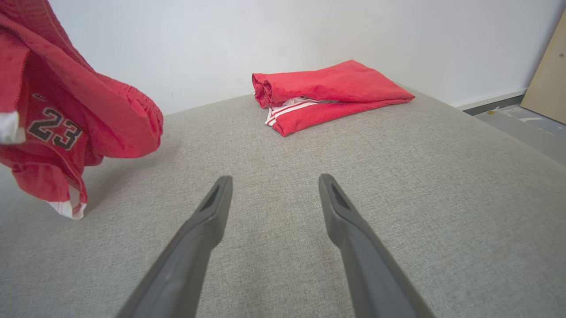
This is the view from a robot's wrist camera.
Prompt: If I'm looking through this camera, how far away is the spot at pixel 457,261 in cm? Answer in a sentence.
Response: The distance from the camera to the spot at pixel 457,261 comes out to 14.3 centimeters.

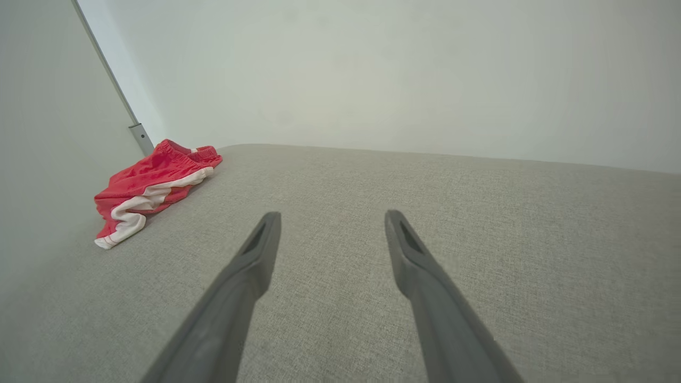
Prompt: If I'm looking through this camera, how far away is the spot at pixel 65,154 in cm? Answer in a sentence.
Response: The distance from the camera to the spot at pixel 65,154 comes out to 78.2 centimeters.

